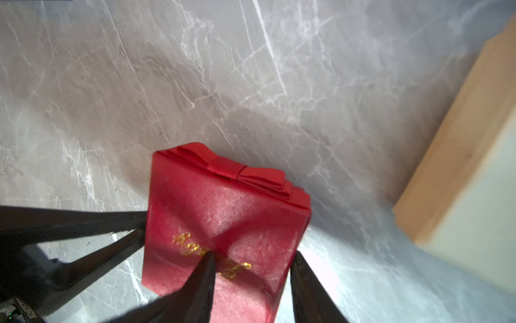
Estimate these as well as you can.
For a straight-on approach to the bow, shift the end effector 0.3 in to the right and 1.5 in up.
